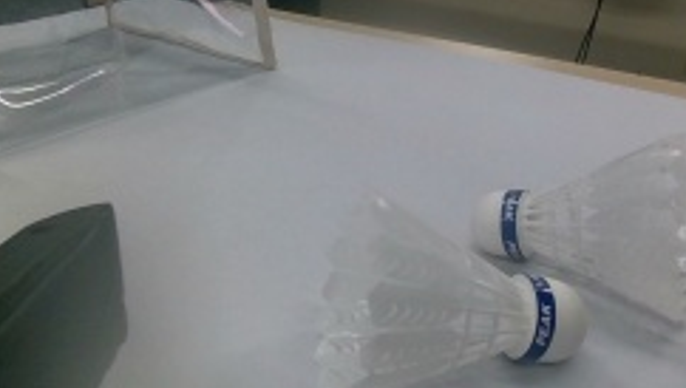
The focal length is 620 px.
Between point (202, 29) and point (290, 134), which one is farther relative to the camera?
point (202, 29)

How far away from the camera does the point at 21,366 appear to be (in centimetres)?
6.3

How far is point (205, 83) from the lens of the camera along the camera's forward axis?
16.94 inches

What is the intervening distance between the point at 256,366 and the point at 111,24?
0.458m

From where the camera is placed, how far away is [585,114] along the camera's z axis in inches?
14.68

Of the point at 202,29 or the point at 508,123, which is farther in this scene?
the point at 202,29

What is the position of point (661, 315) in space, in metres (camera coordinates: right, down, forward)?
(0.109, 0.042, 0.208)

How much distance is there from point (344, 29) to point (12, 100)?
0.909ft

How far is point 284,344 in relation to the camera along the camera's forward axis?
0.659ft

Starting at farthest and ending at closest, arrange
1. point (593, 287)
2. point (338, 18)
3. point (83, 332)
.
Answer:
1. point (338, 18)
2. point (593, 287)
3. point (83, 332)

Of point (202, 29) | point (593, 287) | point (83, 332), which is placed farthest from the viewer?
point (202, 29)

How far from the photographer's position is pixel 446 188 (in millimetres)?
293

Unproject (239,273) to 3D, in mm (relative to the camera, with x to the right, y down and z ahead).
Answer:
(-39, 30, 235)

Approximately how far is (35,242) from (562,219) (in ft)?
0.587

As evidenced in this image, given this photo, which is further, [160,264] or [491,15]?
[491,15]

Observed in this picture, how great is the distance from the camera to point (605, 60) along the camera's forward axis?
4.495ft

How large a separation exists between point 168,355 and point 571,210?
142 mm

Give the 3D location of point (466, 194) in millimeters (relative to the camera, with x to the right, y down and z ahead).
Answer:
(58, 0, 288)

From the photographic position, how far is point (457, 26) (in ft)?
5.059

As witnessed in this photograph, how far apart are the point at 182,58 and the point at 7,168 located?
194 millimetres

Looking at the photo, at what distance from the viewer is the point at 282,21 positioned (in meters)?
0.581

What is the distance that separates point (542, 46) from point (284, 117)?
121.3 centimetres

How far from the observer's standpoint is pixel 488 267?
180 millimetres
